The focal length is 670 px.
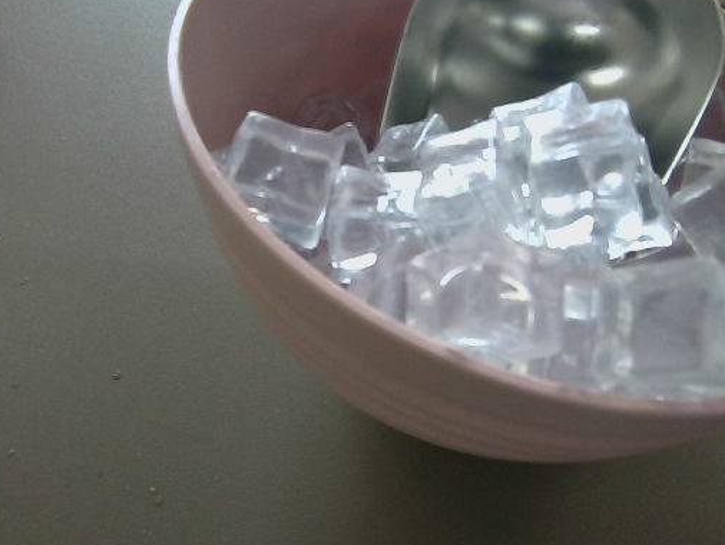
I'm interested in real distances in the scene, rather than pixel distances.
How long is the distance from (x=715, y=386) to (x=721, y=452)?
113 millimetres

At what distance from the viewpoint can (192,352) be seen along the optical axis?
10.23 inches

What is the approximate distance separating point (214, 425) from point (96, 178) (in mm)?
136

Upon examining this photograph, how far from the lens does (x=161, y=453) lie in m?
0.240

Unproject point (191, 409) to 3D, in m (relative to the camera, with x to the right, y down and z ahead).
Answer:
(-0.063, 0.050, 0.248)

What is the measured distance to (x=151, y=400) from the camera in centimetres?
25.0

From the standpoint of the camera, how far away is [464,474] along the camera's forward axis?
231 millimetres

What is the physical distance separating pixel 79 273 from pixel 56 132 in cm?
8.6

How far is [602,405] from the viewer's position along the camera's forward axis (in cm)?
11.8

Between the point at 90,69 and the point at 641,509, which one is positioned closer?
the point at 641,509

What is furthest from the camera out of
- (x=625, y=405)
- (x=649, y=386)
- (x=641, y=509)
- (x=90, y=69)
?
(x=90, y=69)

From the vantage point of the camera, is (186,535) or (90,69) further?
(90,69)

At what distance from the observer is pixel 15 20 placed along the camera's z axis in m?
0.372

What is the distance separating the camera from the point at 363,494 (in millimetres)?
229

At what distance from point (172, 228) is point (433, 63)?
0.136m

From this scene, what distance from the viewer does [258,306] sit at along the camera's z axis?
165mm

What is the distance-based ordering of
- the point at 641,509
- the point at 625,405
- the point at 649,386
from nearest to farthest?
the point at 625,405
the point at 649,386
the point at 641,509

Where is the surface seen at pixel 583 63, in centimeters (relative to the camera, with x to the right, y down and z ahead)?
(7.3, -6.9, 21.9)

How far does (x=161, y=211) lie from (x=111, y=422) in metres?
0.096

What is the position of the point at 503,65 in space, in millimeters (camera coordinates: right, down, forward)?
(48, -70, 225)

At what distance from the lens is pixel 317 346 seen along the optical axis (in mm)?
150

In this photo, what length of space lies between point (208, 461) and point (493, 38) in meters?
0.177
